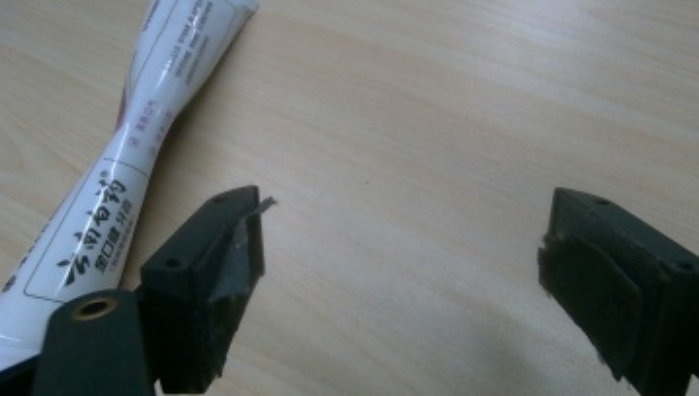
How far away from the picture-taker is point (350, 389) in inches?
4.97

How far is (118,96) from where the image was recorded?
19.9 cm

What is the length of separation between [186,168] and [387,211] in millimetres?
83

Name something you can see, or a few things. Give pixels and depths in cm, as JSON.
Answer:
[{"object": "tube", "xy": [149, 114], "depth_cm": 14.7}]

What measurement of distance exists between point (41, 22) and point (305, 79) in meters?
0.162

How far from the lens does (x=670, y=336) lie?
6.4 centimetres

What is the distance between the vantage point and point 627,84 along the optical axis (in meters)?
0.171

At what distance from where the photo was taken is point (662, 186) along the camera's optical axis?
147 mm

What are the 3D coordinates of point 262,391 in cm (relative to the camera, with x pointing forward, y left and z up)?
(12.9, 2.6, -5.7)

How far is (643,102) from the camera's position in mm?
166

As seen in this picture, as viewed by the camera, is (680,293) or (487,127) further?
(487,127)

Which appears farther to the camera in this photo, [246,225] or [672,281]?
[246,225]

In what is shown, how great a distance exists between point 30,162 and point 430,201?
0.169m

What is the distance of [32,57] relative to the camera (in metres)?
0.220

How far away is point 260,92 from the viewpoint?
0.622 feet

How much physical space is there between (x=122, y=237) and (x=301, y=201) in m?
0.060

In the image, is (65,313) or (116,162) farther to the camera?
(116,162)

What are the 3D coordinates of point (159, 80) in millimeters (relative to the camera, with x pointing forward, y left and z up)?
(157, 70, 43)
